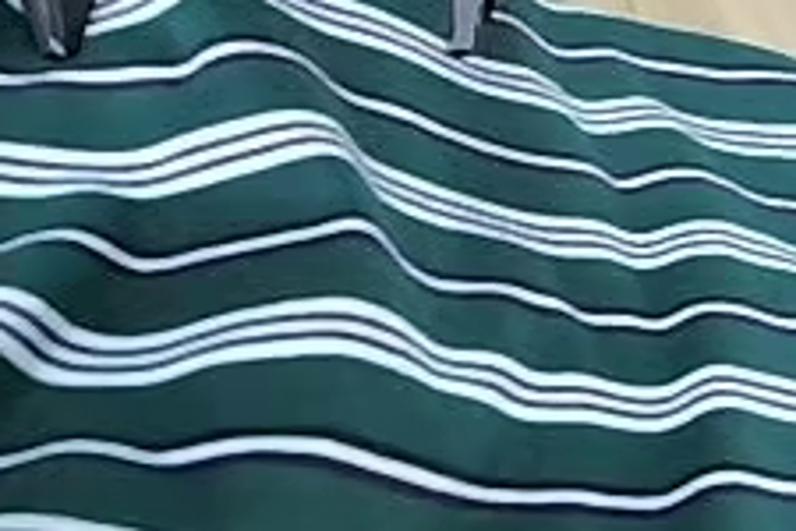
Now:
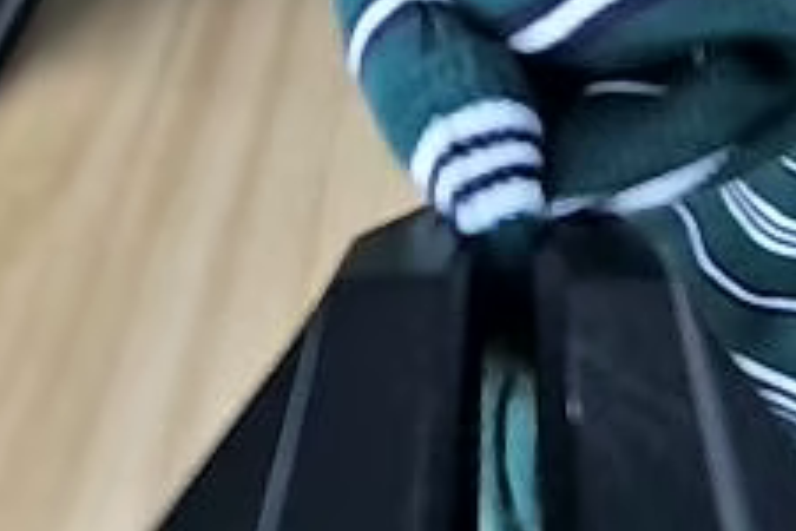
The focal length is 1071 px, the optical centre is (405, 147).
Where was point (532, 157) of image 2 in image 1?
moved
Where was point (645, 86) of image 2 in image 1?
moved
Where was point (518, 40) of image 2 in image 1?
moved
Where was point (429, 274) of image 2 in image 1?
on the gripper
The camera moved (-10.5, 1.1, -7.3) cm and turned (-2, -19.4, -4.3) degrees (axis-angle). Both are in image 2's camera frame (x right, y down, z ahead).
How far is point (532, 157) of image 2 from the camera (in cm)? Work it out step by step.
Same point in image 1: it moved, so can't triangulate
Estimated depth ≈ 8.8 cm
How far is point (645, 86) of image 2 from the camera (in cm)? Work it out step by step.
Same point in image 1: it moved, so can't triangulate
Estimated depth ≈ 9.3 cm
